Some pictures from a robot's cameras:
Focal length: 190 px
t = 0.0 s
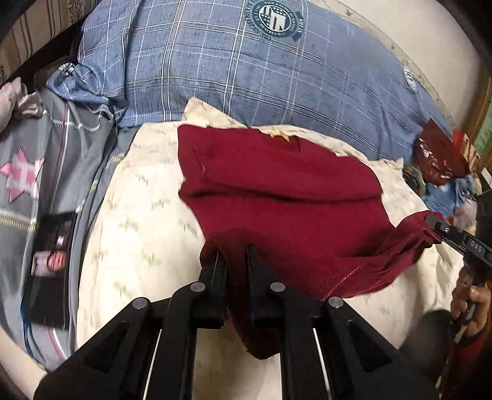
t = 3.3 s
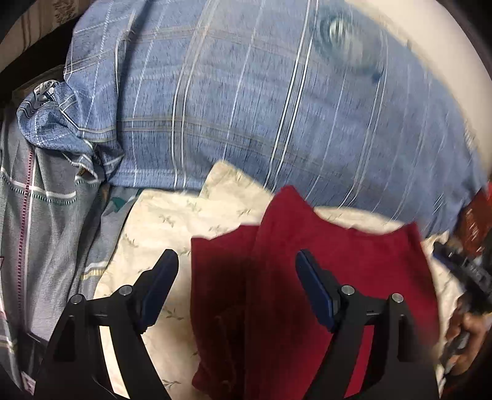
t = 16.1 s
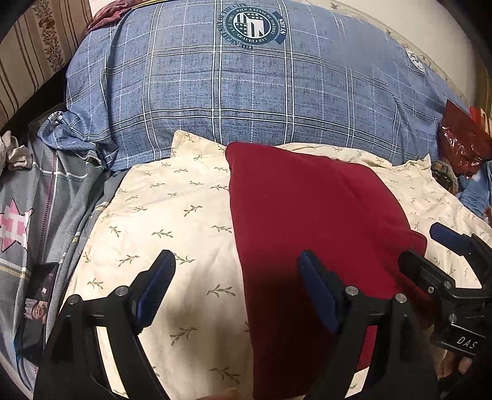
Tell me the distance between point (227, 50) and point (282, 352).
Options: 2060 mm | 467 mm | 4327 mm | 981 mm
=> 467 mm
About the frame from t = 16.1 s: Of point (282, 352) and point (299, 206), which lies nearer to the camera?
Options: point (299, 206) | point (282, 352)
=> point (282, 352)
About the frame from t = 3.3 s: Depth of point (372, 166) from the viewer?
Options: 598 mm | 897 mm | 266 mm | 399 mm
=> 266 mm
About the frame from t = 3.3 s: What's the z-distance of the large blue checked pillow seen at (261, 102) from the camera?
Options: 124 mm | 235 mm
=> 235 mm
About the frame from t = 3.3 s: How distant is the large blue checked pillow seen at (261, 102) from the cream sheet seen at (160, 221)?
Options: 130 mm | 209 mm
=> 209 mm
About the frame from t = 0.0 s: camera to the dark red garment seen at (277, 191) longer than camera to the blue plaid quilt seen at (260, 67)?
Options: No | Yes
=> No
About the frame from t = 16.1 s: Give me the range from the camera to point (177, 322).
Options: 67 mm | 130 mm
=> 130 mm
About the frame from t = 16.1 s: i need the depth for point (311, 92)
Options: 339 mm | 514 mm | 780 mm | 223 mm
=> 339 mm
